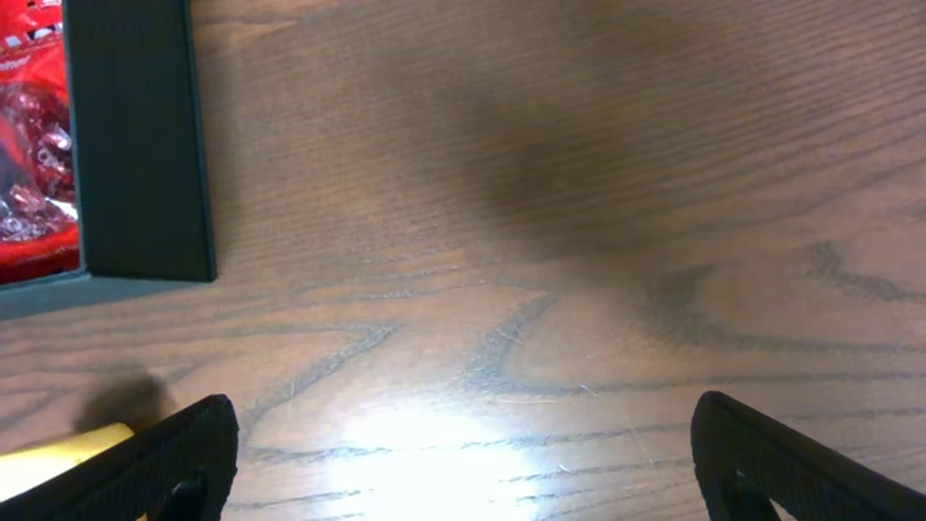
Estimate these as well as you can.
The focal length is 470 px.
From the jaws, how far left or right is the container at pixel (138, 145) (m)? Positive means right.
-0.148
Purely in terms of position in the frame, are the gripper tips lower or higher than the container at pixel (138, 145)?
lower
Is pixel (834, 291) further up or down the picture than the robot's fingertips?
up
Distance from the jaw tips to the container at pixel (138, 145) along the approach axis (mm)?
143
